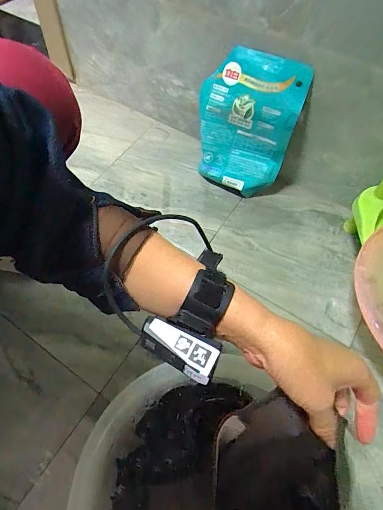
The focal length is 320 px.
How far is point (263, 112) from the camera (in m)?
0.575
